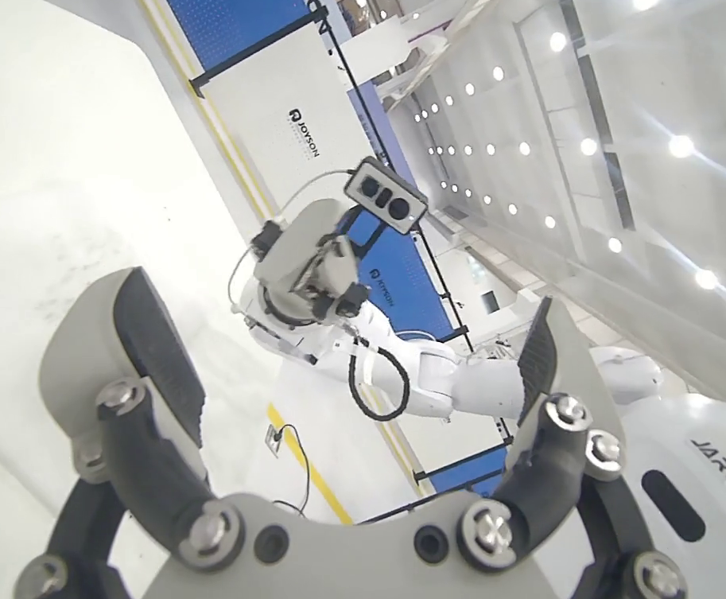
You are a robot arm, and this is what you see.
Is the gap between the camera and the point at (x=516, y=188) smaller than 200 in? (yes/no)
No.
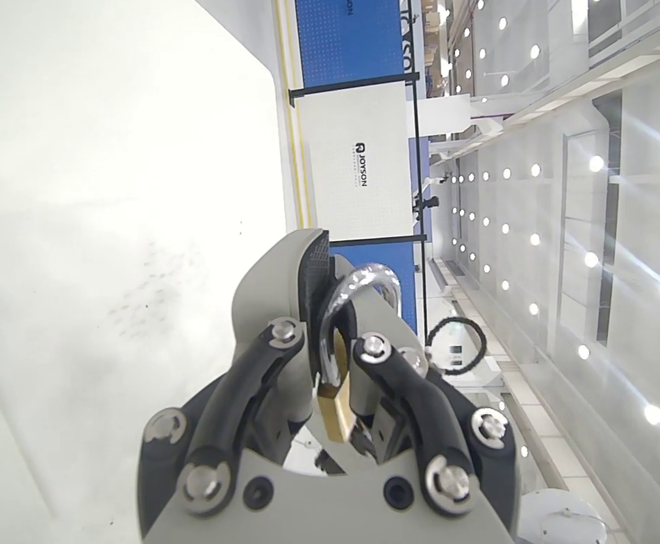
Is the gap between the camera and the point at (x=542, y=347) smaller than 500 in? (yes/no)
Yes.
